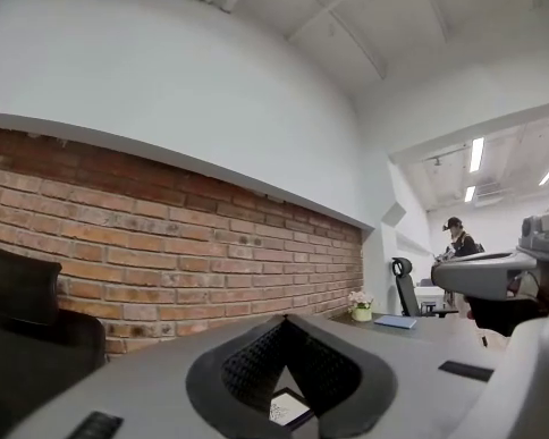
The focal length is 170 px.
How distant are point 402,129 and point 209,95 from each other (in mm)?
1766

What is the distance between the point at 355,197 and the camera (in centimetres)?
123.3

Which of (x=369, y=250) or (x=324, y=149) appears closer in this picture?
(x=324, y=149)

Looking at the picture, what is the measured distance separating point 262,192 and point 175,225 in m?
0.401

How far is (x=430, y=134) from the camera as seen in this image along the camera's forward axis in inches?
44.95

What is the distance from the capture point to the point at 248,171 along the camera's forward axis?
67.0 cm

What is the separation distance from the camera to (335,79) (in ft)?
5.558

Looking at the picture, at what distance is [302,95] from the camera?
3.577 feet

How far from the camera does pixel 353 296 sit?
924 millimetres

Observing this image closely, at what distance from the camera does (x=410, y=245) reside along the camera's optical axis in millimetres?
2473

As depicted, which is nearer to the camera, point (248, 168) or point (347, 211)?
point (248, 168)

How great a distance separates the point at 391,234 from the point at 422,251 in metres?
3.113

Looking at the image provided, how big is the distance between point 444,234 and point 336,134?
5.695 meters

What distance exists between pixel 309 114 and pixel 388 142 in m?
0.995

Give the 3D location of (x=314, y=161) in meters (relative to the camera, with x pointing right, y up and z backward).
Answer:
(0.237, 0.348, -0.978)

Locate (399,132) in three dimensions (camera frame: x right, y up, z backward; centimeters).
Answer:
(124.9, 90.4, -138.1)

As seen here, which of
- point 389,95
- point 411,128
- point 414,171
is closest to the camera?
point 411,128

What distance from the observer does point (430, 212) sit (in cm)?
444.0

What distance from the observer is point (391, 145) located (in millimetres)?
1425

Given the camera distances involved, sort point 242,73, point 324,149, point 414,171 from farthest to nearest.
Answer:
point 414,171, point 324,149, point 242,73

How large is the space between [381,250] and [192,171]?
57.45 inches

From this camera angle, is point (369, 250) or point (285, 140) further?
point (369, 250)

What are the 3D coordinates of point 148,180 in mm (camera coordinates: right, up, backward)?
(-466, 145, -552)
